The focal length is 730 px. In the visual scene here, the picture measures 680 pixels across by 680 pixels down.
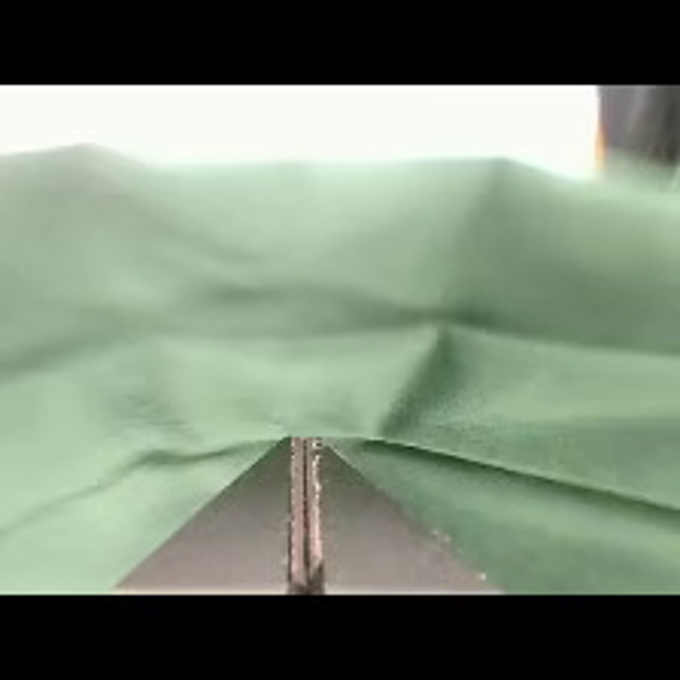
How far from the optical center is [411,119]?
0.873 feet
